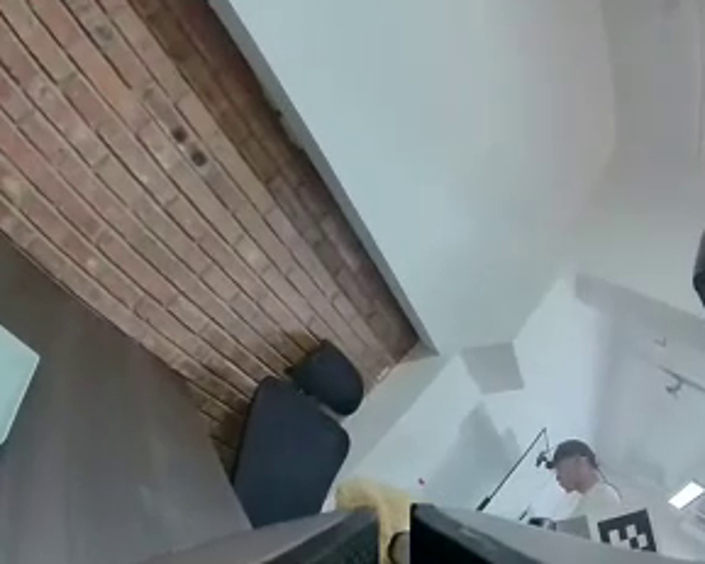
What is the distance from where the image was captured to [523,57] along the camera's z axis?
1.173 meters

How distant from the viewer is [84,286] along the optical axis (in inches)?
31.22

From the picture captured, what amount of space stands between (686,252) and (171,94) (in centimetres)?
201.0

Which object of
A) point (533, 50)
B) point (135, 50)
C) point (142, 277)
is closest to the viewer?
point (135, 50)

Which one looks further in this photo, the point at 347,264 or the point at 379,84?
the point at 347,264

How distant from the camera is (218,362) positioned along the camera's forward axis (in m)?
1.056

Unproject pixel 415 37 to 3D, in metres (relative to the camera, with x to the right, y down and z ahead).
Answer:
(0.159, -0.671, 0.923)

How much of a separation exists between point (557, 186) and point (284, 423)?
5.008ft

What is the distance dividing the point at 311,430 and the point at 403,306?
54.0 centimetres

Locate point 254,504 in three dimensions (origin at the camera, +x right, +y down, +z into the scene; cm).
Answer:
(-28.8, 61.9, 92.0)

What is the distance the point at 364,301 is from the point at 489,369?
667 millimetres

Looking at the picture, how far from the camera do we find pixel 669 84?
4.600 feet

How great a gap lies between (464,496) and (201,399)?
1.651m

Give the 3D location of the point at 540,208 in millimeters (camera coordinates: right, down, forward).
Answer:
(823, -342, 1517)

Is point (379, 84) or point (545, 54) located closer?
point (379, 84)

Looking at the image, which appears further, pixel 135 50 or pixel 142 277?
pixel 142 277

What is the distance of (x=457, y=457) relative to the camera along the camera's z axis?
5.550ft

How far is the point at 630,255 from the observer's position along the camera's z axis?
57.57 inches

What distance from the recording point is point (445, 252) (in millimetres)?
1261

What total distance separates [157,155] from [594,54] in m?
1.867

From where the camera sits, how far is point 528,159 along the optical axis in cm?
136.8

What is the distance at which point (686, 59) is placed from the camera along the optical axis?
1.247m

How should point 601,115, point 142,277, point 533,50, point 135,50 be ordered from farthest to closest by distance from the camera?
point 601,115 > point 533,50 > point 142,277 > point 135,50
